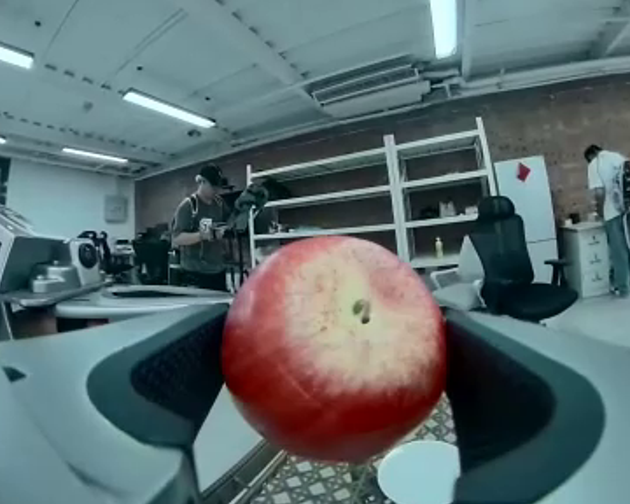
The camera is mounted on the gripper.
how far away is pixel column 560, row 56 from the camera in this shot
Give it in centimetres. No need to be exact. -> Approximately 164 centimetres.
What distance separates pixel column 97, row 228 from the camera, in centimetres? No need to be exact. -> Approximately 412 centimetres.
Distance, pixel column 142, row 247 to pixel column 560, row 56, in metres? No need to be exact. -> Approximately 5.84 metres.
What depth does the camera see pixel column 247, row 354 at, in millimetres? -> Approximately 84 millimetres.
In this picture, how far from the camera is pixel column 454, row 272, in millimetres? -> Approximately 2059 millimetres.
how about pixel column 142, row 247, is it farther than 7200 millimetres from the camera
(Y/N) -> N.
